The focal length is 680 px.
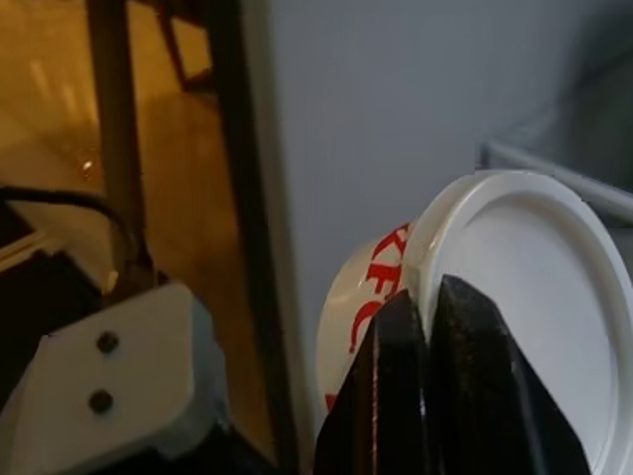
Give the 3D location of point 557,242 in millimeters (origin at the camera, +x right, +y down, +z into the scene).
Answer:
(51, 1, 140)

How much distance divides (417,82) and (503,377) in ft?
0.678

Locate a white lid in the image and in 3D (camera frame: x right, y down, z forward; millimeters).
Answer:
[527, 319], at (43, 17, 135)

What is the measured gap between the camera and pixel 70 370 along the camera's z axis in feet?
0.543

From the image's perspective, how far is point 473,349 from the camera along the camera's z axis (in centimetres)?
8.2

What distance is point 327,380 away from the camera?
0.379 feet

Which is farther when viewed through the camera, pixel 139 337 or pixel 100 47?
pixel 100 47

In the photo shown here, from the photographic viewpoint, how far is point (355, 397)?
3.08 inches

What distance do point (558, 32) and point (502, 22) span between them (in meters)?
0.047

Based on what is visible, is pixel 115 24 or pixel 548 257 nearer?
pixel 548 257

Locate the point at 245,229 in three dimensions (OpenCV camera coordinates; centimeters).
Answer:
(-2.8, -0.4, 27.3)

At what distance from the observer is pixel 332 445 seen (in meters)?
0.075

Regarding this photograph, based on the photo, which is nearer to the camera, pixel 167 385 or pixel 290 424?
pixel 167 385

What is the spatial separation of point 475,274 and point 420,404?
5.4cm

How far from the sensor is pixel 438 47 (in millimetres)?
266

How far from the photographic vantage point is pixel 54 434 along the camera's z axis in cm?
15.5

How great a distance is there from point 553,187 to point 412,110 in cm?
14.7

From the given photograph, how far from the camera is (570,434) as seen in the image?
0.074 metres
